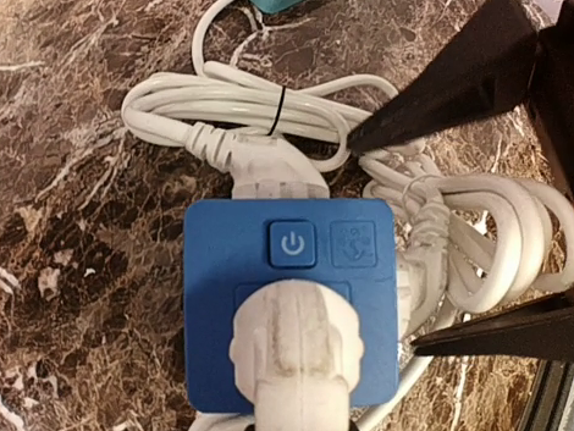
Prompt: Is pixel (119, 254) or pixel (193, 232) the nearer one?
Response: Pixel (193, 232)

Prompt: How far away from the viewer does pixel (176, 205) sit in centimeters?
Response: 22.3 cm

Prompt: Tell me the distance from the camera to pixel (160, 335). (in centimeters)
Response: 20.2 cm

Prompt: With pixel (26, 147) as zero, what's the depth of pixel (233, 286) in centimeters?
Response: -9.1 cm

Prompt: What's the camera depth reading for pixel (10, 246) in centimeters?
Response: 18.5 cm

